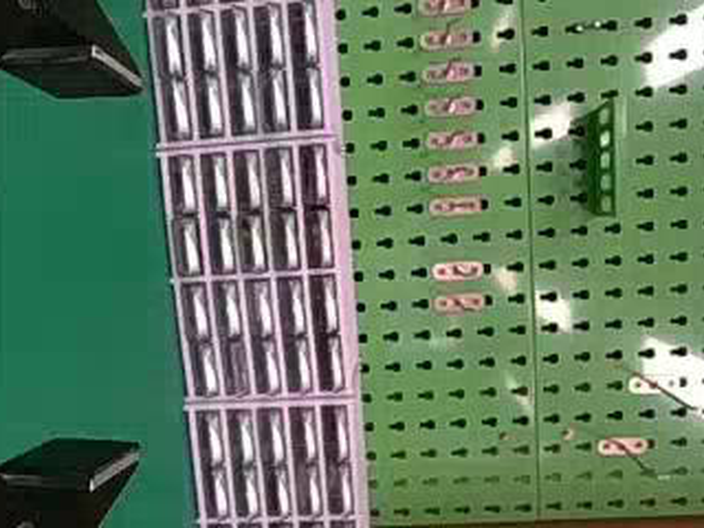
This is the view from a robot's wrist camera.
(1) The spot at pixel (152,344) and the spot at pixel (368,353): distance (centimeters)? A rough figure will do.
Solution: 33 centimetres
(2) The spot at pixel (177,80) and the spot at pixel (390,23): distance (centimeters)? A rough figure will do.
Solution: 32 centimetres
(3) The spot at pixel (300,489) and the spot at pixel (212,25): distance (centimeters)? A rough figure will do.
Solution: 60 centimetres
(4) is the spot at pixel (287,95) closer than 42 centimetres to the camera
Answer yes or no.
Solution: no
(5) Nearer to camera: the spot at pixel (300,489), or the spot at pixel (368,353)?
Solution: the spot at pixel (300,489)
